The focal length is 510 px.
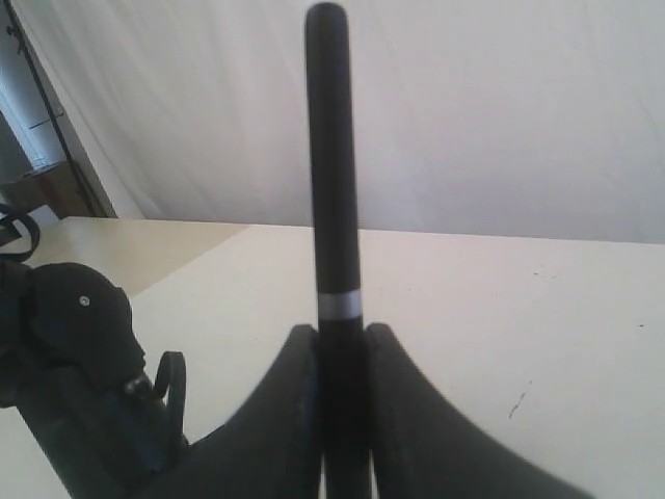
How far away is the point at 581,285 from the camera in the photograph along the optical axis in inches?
20.56

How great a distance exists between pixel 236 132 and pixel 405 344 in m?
0.807

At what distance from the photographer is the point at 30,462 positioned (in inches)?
22.46

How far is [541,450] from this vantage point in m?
0.362

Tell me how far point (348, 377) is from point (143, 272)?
3.533 feet

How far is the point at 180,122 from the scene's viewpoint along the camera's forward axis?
1.387 m

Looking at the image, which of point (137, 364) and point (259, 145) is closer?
point (137, 364)

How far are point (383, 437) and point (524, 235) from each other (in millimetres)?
717

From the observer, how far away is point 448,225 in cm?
84.9

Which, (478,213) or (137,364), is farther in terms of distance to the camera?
(478,213)

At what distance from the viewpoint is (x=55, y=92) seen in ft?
6.623

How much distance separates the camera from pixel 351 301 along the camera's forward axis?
0.102 m

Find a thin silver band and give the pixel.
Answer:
(341,305)

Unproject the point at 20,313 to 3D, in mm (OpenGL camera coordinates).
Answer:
(-146, -40, -243)

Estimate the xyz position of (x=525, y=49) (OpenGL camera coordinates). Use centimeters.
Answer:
(23.4, 21.5, -62.4)

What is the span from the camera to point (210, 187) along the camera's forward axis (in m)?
1.436

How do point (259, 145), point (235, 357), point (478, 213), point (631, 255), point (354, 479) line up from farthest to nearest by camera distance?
point (259, 145) → point (478, 213) → point (235, 357) → point (631, 255) → point (354, 479)

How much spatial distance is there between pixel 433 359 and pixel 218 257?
62.0 cm
